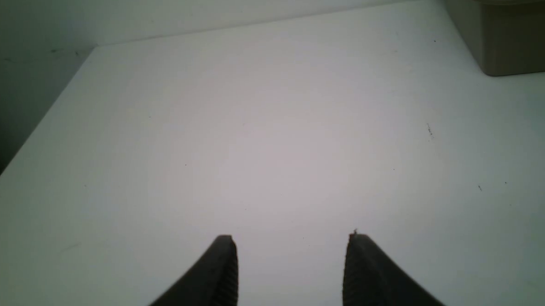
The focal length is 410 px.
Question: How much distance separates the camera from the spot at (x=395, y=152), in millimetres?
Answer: 332 millimetres

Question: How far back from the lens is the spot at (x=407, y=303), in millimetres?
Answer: 79 millimetres

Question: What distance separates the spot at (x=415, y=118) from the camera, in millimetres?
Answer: 360 millimetres

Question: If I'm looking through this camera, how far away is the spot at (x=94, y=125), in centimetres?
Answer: 43.7 centimetres

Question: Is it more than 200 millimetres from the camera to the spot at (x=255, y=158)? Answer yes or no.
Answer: Yes

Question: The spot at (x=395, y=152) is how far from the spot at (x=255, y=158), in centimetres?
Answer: 11.6 centimetres

